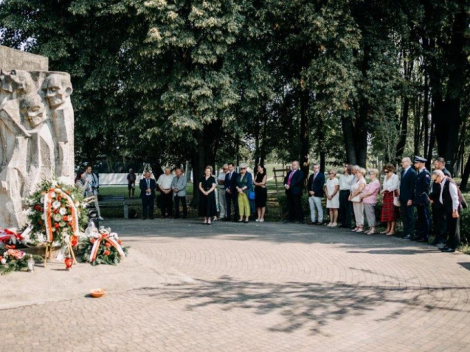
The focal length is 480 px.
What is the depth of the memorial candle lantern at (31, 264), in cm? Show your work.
Endpoints: (30, 254), (30, 271)
Physical span ≈ 30.5 cm
Span in the image = 271 − 254 = 17 px
Distance from the camera = focal length × physical span ÷ span in the image = 480 × 30.5 ÷ 17 = 861.2 cm
